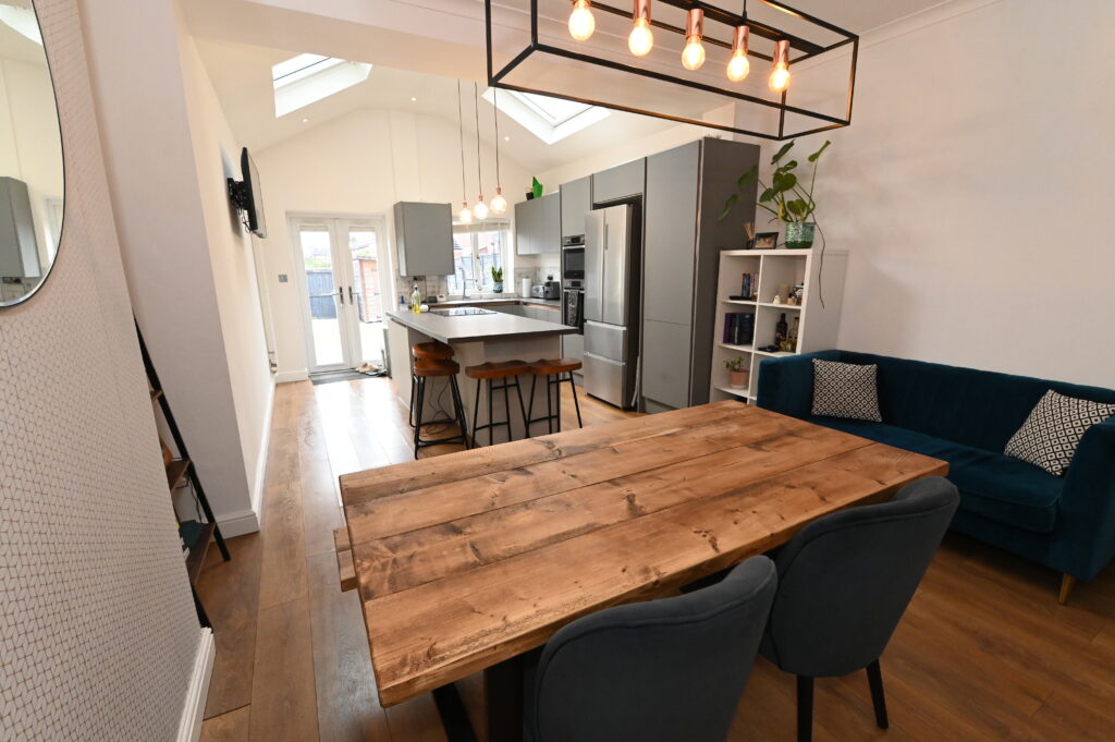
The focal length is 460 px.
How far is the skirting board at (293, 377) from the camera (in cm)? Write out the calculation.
Edge pixels: (274, 377), (309, 376)
Real size ≈ 42.9 cm
Size in pixels = √((309 - 274)² + (377 - 376)²) = 35 px
Distance = focal length · real size / size in pixels = 460 · 42.9 / 35 = 563.8 cm
